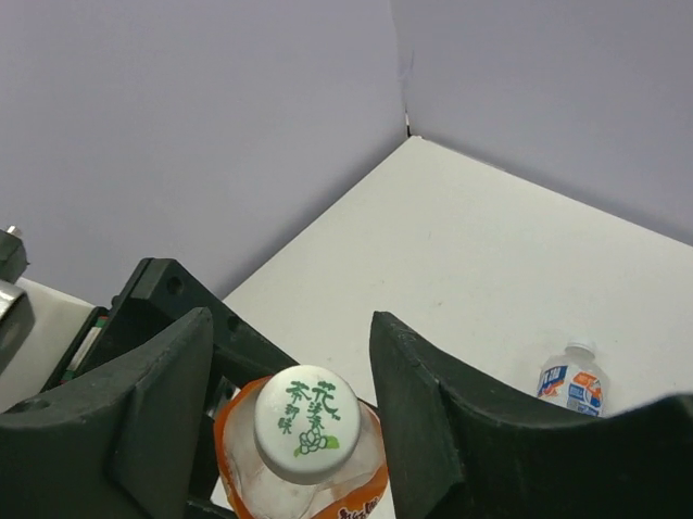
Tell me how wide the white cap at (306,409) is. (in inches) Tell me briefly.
It's about 1.1 inches across.
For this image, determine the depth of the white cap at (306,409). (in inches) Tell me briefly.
Around 5.0 inches.
